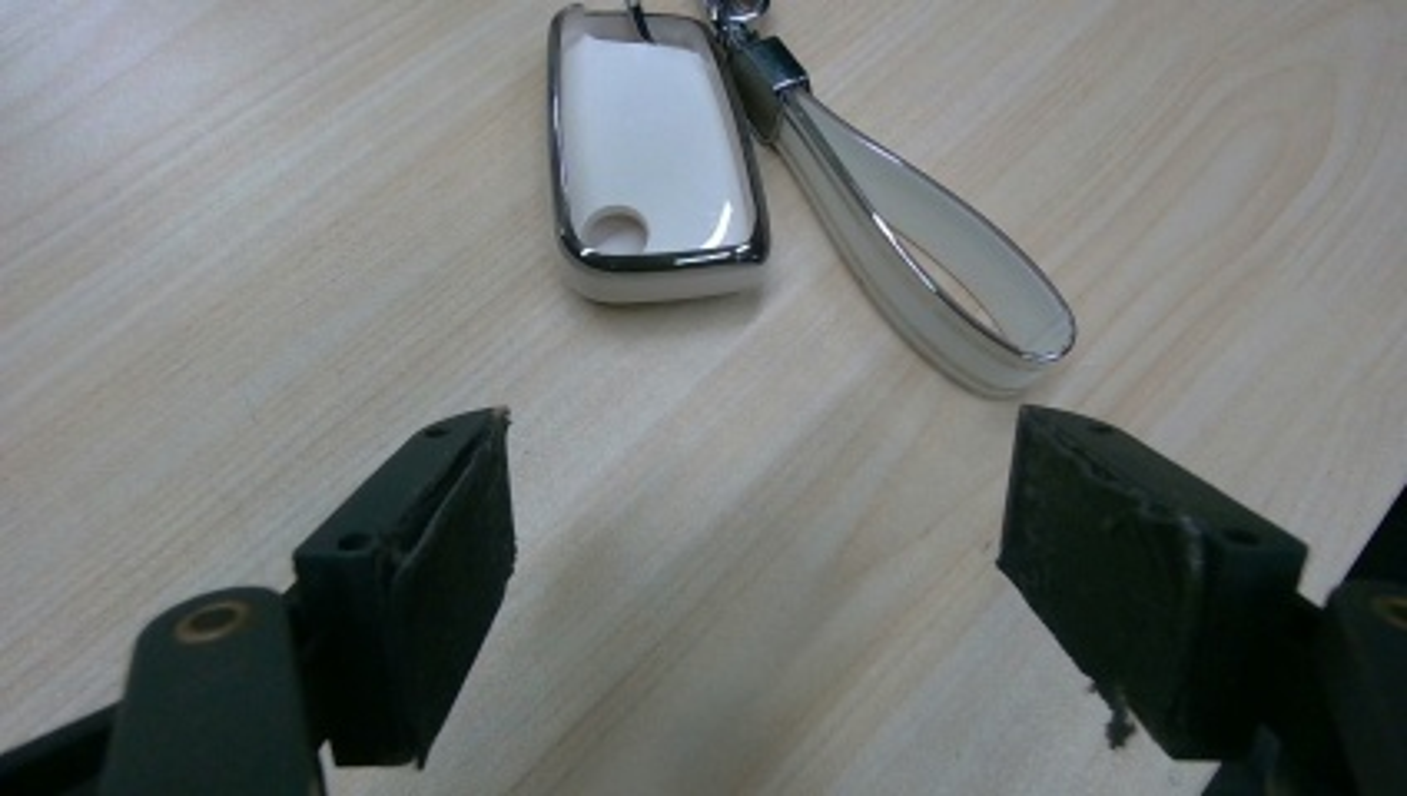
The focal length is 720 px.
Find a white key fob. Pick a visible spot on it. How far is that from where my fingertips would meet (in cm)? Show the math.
Where the fingertips would meet: at (765, 446), depth ≈ 11.4 cm
White key fob: at (658, 187), depth ≈ 13.8 cm
Ahead = object depth - fingertip depth = 13.8 - 11.4 = 2.4 cm
Right of the fingertips ≈ -1.8 cm
Down from the fingertips ≈ -4.8 cm
Total distance = √(ahead² + right² + down²) = √(2.4² + (-1.8)² + (-4.8)²) = 5.7 cm
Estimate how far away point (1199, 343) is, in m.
0.146
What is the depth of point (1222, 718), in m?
0.064
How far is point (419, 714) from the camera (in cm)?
6.8
